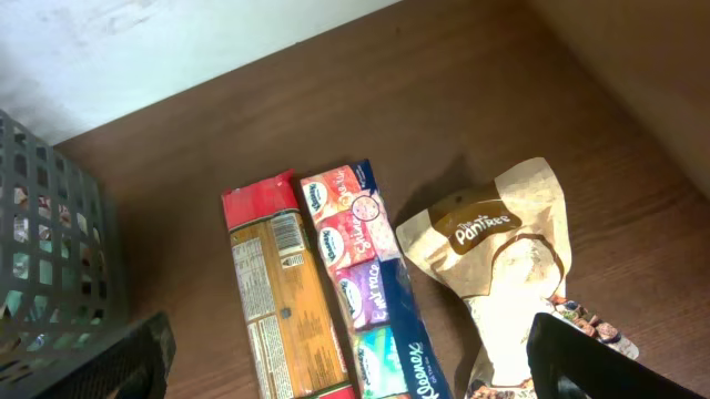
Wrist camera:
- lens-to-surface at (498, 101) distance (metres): 0.439
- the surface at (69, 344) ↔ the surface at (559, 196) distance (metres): 0.453
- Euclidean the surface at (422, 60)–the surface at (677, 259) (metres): 0.356
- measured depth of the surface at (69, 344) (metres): 0.330
